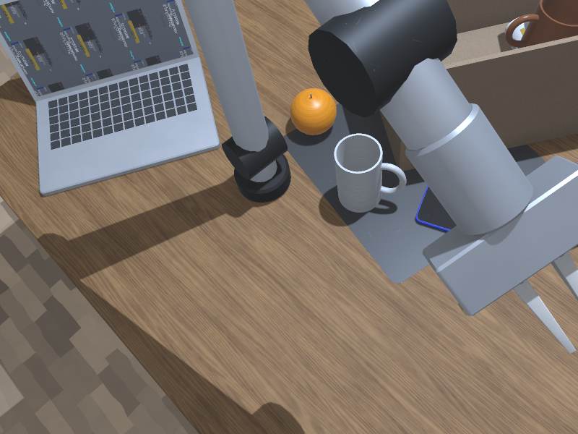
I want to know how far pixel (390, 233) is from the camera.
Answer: 91.0 cm.
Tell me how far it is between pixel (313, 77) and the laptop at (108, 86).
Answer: I get 37.5 cm.
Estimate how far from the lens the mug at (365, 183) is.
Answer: Approximately 86.1 cm.
